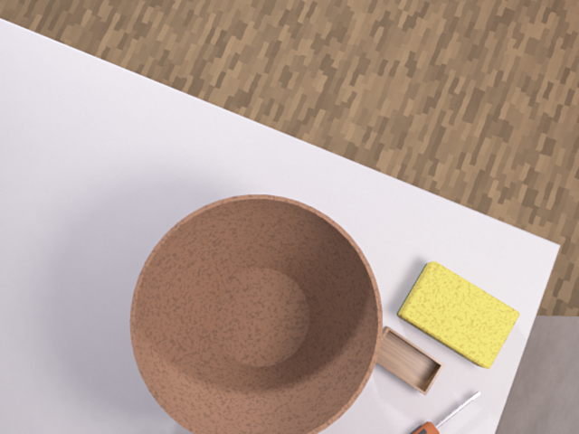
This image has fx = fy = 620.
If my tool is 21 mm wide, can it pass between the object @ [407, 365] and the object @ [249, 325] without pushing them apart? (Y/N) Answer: Y
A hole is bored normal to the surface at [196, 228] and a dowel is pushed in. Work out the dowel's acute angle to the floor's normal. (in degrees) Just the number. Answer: 72
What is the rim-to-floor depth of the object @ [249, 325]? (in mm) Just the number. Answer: 114
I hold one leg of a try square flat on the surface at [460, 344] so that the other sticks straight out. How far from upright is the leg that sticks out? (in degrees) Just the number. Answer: 2
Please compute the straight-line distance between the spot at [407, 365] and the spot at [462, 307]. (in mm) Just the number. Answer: 85
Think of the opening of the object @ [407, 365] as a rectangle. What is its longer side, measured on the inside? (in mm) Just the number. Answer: 64
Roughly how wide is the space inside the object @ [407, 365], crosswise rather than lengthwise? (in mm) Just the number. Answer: 32
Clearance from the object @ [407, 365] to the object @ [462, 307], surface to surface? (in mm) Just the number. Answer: 16
